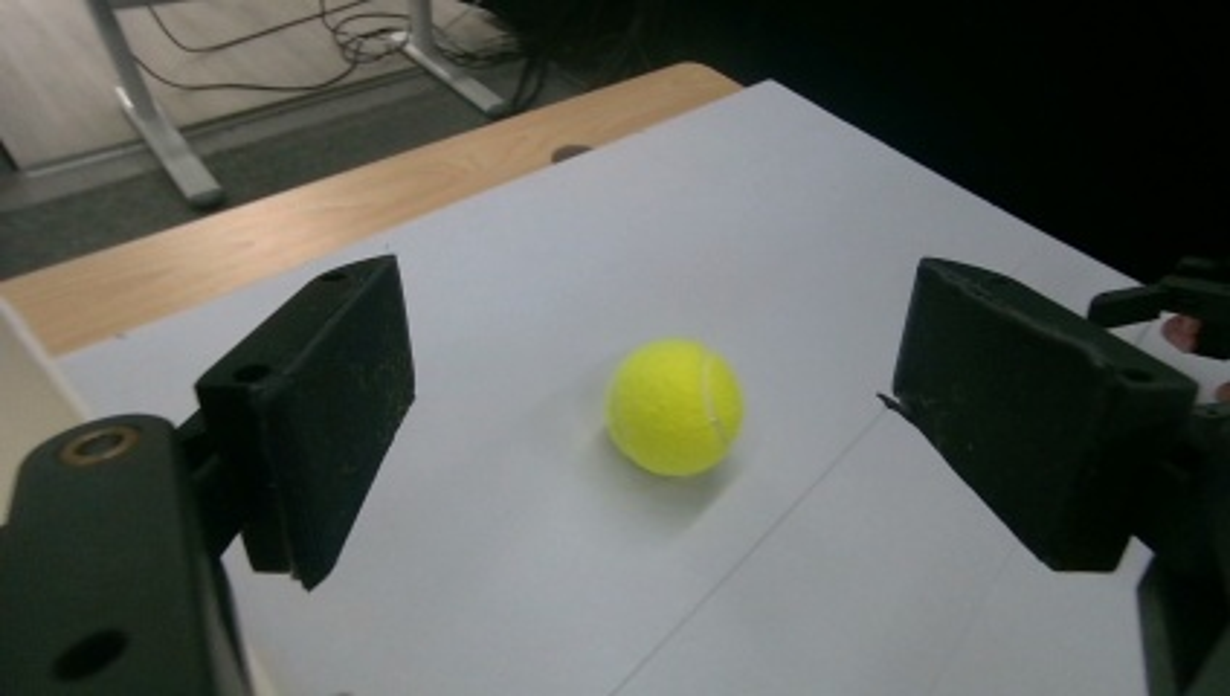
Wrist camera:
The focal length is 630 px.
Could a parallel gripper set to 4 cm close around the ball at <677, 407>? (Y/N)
N
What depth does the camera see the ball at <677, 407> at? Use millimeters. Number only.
281
